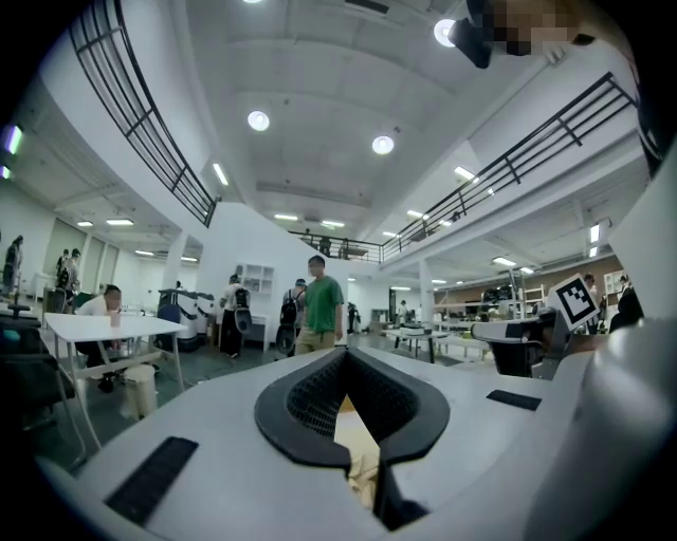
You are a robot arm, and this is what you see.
Could you estimate how far the surface at (266, 341) is from the camera? A rough figure will do. Use a full sentence.
=> From where the picture was taken, the surface at (266, 341) is about 3.0 m away.
Judging from the image, how far is the surface at (198, 316) from the surface at (284, 138)? A rough figure will do. Use a full sentence.
=> The real-world distance between the surface at (198, 316) and the surface at (284, 138) is approximately 5.6 m.
How far away from the viewer does the surface at (254, 366) sit? A rough figure will do. Use a full sentence.
=> The distance between the lens and the surface at (254, 366) is 2.2 m.
dist the surface at (254, 366) to the surface at (365, 308)? A rough figure will do. Use a full sentence.
=> The surface at (254, 366) and the surface at (365, 308) are 5.0 m apart.
For the surface at (365, 308) and the surface at (349, 161), how much farther from the camera is the first? A rough figure will do. Use a full sentence.
=> The depth of the surface at (365, 308) minus the depth of the surface at (349, 161) comes out to 1.5 m.
